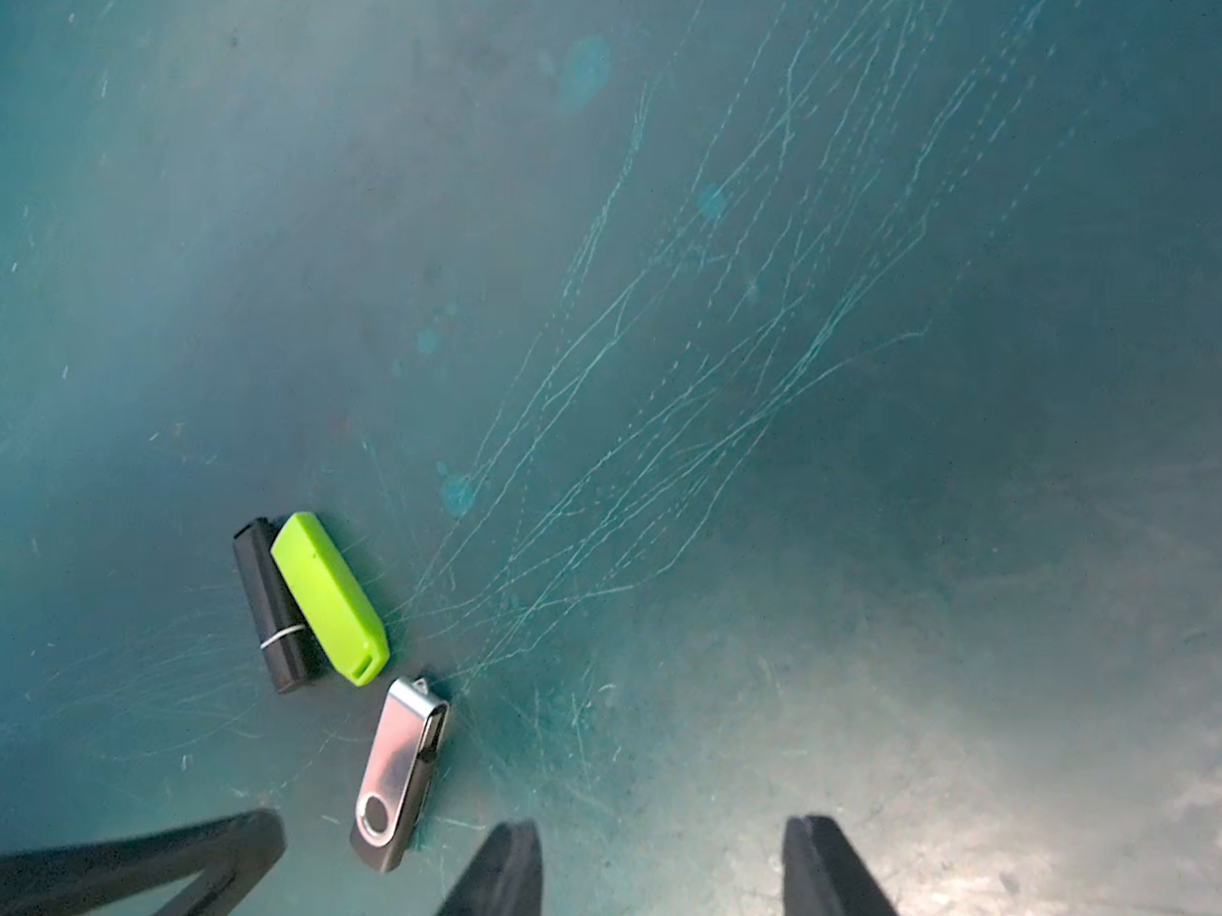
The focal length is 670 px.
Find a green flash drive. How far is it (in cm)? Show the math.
Position in the image: (338, 609)
Opposite edges: (285, 522), (375, 675)
Span in pixels = √((375 − 285)² + (675 − 522)²) = 178 px
True span ≈ 6.0 cm
Distance = focal length × true span / span in pixels = 670 × 6.0 / 178 = 22.6 cm
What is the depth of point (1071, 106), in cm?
13.7
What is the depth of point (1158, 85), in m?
0.130
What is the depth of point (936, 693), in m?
0.147
